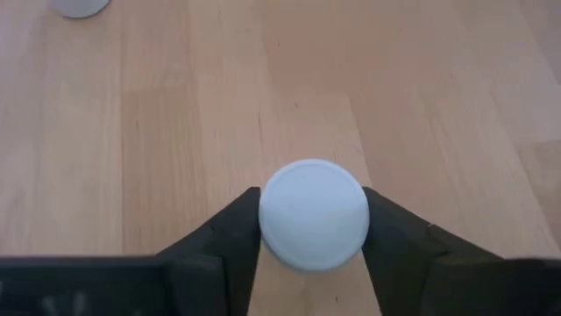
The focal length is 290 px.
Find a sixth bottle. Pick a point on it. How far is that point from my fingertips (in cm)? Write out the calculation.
Where the fingertips would meet: pixel (307, 206), depth ≈ 10.9 cm
Sixth bottle: pixel (313, 213), depth ≈ 8.6 cm
Forward = object depth - fingertip depth = 8.6 - 10.9 = -2.3 cm
Right of the fingertips ≈ 0.0 cm
Down from the fingertips ≈ -0.2 cm
Straight-line distance = √(forward² + right² + down²) = √((-2.3)² + 0.0² + (-0.2)²) = 2.3 cm
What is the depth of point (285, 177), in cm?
9.0
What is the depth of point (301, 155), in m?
0.167
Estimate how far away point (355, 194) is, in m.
0.087
